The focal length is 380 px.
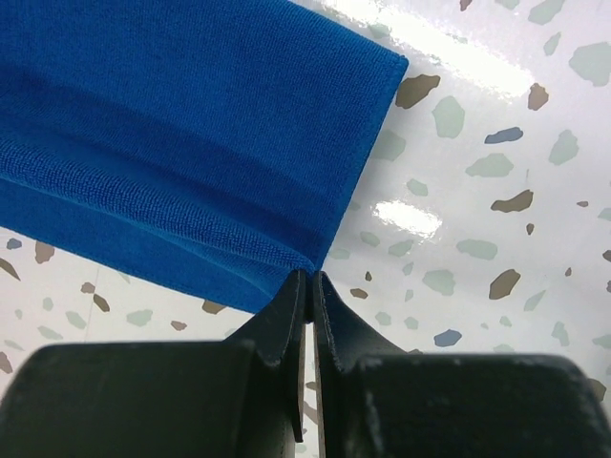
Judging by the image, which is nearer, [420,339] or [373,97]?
[373,97]

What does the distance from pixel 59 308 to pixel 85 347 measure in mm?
257

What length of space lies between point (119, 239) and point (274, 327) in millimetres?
156

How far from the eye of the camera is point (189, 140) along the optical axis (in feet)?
0.58

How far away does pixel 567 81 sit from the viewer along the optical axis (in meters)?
0.16

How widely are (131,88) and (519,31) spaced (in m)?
0.17

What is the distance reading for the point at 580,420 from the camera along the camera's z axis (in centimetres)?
3.0

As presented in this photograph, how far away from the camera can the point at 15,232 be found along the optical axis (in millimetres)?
212

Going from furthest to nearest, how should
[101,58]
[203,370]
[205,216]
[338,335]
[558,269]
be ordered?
[558,269]
[101,58]
[205,216]
[338,335]
[203,370]

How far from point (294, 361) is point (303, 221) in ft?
0.40

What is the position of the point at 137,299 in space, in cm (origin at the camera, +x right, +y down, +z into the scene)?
(-10.9, 4.0, 23.3)

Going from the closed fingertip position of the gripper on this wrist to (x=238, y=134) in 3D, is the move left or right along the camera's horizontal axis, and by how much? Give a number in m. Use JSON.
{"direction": "left", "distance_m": 0.034}

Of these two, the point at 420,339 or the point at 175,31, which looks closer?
the point at 175,31

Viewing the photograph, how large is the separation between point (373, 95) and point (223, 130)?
7.0cm

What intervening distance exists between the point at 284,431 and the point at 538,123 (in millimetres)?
169

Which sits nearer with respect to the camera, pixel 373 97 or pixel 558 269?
pixel 373 97

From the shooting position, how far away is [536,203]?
18.1 cm

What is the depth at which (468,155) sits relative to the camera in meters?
0.17

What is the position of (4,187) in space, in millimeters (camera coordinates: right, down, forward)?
(-167, -26, 201)

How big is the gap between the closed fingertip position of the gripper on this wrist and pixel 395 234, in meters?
0.07

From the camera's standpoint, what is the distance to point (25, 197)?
0.662 feet

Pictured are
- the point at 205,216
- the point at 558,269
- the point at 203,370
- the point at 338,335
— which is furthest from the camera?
the point at 558,269

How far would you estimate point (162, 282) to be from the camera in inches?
8.44

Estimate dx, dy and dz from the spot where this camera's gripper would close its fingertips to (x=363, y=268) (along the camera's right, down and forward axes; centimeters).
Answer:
(2.9, 0.1, 5.7)

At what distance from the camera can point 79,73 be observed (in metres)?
0.17

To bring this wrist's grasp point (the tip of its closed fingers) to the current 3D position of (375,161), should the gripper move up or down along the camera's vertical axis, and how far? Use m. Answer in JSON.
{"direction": "up", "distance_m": 0.053}

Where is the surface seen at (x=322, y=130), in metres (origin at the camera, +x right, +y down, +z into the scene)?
(0.004, -0.048, 0.172)
